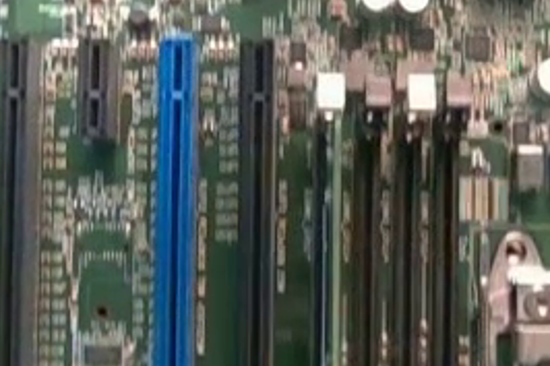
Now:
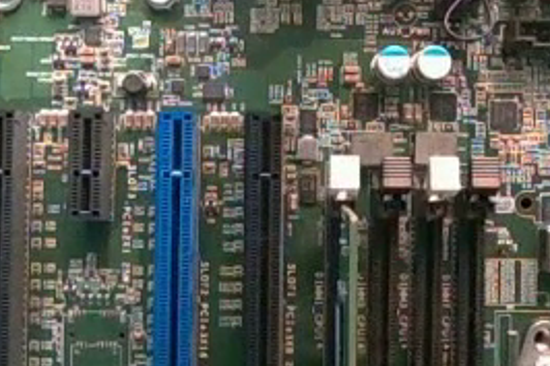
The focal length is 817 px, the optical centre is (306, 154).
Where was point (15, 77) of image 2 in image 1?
[29, 11]
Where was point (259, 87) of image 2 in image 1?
[253, 21]
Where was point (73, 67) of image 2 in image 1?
[82, 2]
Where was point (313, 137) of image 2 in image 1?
[302, 66]
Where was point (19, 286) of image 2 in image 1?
[32, 201]
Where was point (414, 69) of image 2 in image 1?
[395, 3]
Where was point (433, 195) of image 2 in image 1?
[411, 115]
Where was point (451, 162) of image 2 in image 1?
[428, 81]
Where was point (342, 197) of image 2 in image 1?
[329, 117]
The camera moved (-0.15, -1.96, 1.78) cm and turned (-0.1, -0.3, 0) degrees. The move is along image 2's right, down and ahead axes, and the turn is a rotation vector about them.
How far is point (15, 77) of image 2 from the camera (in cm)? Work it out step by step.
Match in image 1: (29, 11)
Lens distortion: small
Corrected for the turn = (29, 11) rotated by (0.1, 0.3, 0) degrees = (34, 10)
Disparity in y = 10 - 77 = -67 px
Pixels from centre = 10 - 154 = -144 px
Depth = (focal length * move down - pixels from centre * move ahead) / disparity = (817 * (-1.96) - (-144) * 1.78) / (-67) = (-1601.32 - (-256.32)) / (-67) = -1345 / (-67) = 20.1 cm
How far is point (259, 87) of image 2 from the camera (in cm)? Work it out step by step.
Match in image 1: (253, 21)
Lens distortion: small
Corrected for the turn = (253, 21) rotated by (0.1, 0.3, 0) degrees = (257, 20)
Disparity in y = 20 - 87 = -67 px
Pixels from centre = 20 - 154 = -134 px
Depth = (focal length * move down - pixels from centre * move ahead) / disparity = (817 * (-1.96) - (-134) * 1.78) / (-67) = (-1601.32 - (-238.52)) / (-67) = -1362.8 / (-67) = 20.3 cm
